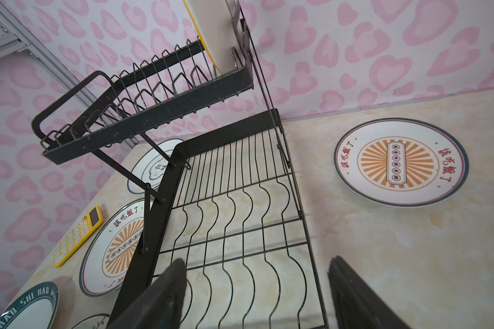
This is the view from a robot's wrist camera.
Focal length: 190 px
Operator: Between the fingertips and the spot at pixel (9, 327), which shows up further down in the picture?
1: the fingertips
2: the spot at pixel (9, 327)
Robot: 2
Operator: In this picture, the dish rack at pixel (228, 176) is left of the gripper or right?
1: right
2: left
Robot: 2
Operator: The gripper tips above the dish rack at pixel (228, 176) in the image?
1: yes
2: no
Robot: 2
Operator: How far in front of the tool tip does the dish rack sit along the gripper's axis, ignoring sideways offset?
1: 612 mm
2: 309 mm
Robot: 2
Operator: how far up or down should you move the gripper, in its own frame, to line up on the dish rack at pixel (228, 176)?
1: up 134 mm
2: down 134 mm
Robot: 2
